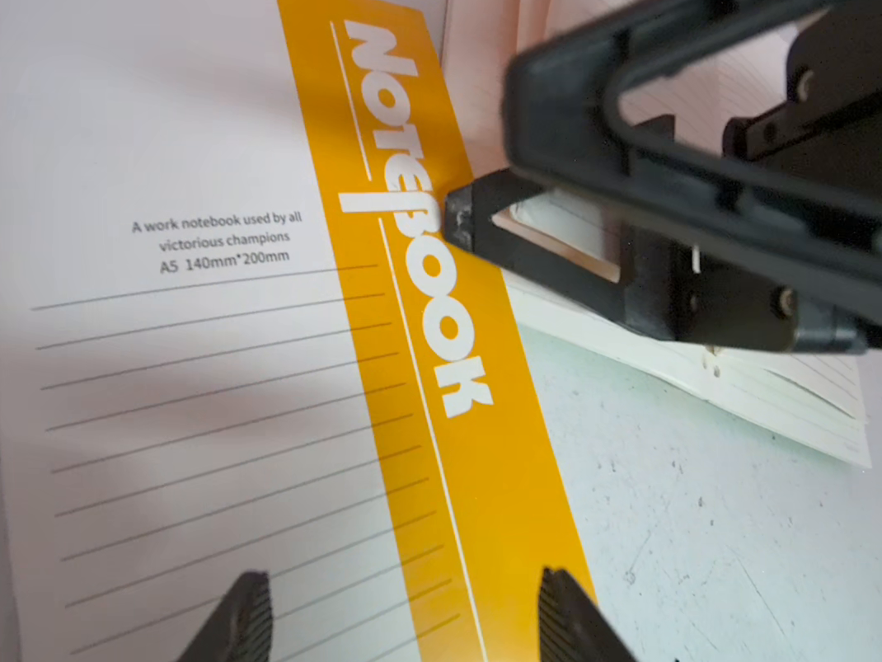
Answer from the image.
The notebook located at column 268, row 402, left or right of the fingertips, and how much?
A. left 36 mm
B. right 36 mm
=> A
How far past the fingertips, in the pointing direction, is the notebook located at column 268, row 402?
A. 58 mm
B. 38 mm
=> A
